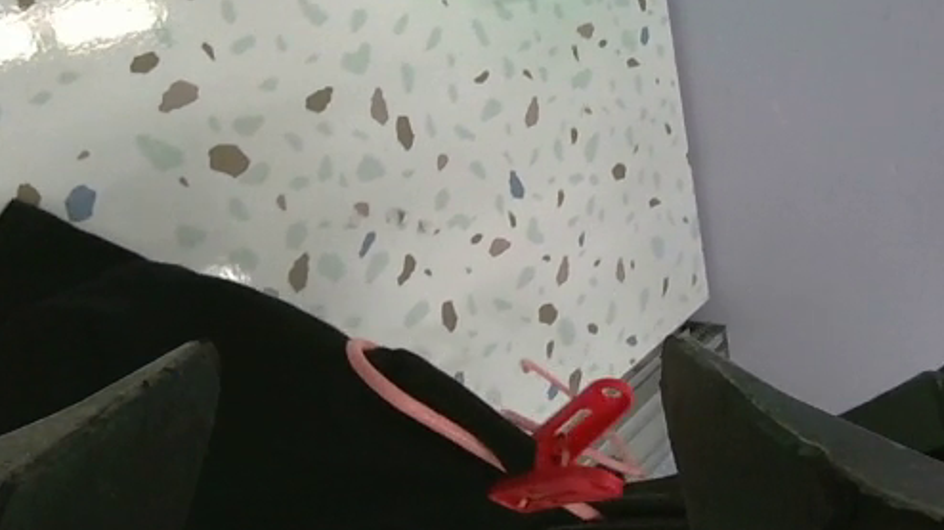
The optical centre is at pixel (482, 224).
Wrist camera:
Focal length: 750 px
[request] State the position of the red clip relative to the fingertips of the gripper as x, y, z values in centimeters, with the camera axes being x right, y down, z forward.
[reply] (2.8, 4.4, 4.6)
